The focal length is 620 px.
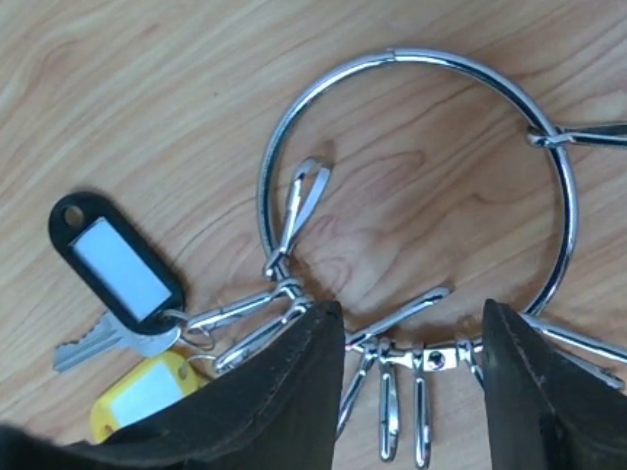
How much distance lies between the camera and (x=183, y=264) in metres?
0.190

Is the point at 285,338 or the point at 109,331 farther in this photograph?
the point at 109,331

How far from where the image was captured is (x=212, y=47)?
0.166 meters

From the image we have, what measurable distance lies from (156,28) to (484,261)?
10.5 centimetres

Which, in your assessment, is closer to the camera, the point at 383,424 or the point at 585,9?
the point at 585,9

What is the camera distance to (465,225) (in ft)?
0.522

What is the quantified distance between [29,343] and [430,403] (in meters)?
0.133

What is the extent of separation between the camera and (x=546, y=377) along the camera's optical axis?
89 mm

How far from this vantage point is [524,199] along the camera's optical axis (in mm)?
152

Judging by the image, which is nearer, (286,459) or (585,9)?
(286,459)

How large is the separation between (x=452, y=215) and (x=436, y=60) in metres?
0.039

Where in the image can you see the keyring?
[394, 52]

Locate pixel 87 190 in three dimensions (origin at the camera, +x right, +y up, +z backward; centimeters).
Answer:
(-6.4, 1.3, -19.3)

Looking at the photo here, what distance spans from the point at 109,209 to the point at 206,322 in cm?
4.3

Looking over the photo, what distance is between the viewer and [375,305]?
0.175m

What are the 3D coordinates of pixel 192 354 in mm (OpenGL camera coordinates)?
(-36, -37, -200)

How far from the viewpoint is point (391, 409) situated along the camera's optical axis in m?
0.181

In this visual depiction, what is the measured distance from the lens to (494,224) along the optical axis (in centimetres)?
15.6
